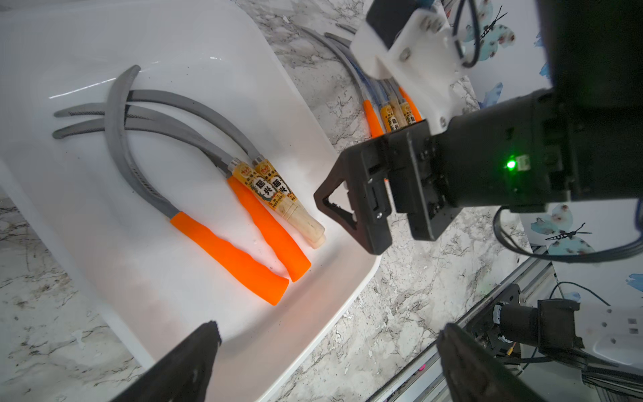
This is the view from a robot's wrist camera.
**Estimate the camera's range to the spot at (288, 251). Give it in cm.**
28.2 cm

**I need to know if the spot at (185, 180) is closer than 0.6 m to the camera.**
Yep

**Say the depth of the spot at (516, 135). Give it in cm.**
10.8 cm

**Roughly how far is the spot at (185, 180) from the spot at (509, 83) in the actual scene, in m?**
0.793 m

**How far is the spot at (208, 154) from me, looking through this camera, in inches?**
10.8 in

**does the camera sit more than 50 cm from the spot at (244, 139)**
Nope

